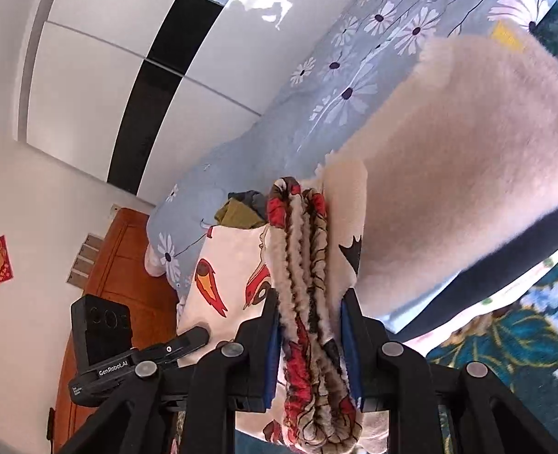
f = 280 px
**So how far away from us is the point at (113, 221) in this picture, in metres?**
1.701 metres

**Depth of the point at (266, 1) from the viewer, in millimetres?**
1171 millimetres

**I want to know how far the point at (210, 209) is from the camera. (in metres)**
1.257 metres

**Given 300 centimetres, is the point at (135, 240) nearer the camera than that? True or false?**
true

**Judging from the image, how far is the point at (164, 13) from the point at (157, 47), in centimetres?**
21.4 centimetres

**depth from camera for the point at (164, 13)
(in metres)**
1.174 metres

